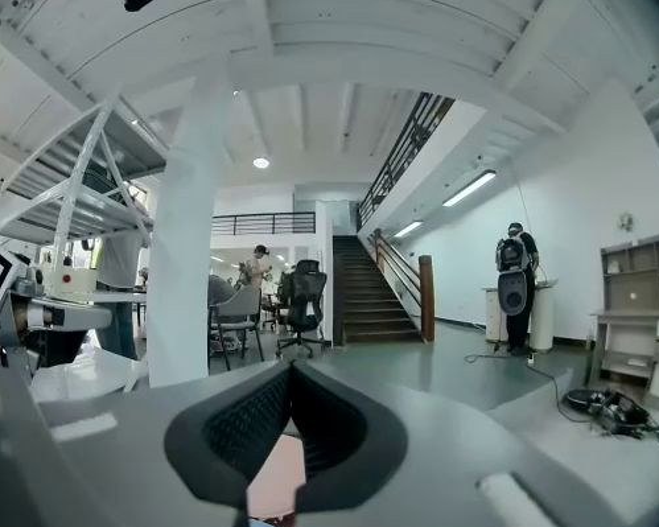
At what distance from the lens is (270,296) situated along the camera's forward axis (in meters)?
3.91

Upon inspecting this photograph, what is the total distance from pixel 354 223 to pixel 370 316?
474.9 cm

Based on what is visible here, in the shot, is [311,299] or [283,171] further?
[283,171]

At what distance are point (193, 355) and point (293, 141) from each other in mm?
7529

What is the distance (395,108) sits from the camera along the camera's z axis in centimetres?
507.1

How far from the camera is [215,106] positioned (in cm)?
93.1

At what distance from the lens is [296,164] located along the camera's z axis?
7.08m

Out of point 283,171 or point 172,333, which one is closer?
point 172,333

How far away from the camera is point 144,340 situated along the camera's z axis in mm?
2009

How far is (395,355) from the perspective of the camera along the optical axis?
218.9 centimetres

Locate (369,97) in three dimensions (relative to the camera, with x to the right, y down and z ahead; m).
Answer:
(1.297, -4.725, 4.800)

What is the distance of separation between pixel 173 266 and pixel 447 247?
4.65 meters

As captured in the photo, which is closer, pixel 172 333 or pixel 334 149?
pixel 172 333

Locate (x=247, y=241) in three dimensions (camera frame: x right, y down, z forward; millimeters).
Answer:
(-2773, -781, 6391)

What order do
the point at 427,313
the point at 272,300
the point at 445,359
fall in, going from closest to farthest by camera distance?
the point at 445,359 → the point at 427,313 → the point at 272,300

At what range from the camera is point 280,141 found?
635.1cm

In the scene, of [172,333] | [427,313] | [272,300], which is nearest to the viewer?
[172,333]

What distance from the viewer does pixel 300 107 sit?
5.02 m

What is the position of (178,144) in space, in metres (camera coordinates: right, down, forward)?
(-0.800, -0.668, 0.807)

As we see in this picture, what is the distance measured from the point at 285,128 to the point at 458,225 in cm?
578.9

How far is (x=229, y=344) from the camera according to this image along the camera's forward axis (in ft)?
6.94

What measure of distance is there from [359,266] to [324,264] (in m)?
2.22

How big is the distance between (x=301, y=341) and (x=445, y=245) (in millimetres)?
3623
